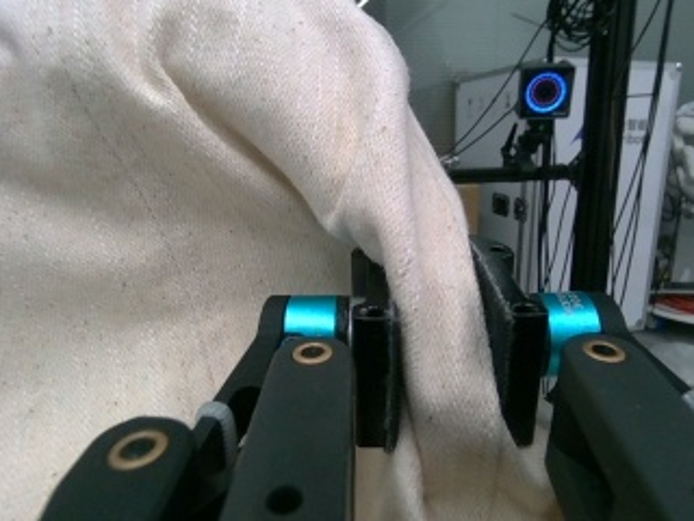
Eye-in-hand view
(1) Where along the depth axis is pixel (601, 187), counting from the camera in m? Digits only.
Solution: 1.28
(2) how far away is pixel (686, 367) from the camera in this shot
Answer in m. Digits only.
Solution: 2.15
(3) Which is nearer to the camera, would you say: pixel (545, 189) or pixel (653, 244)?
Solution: pixel (545, 189)
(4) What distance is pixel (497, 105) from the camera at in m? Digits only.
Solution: 2.21
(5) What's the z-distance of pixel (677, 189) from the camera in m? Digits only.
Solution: 2.34
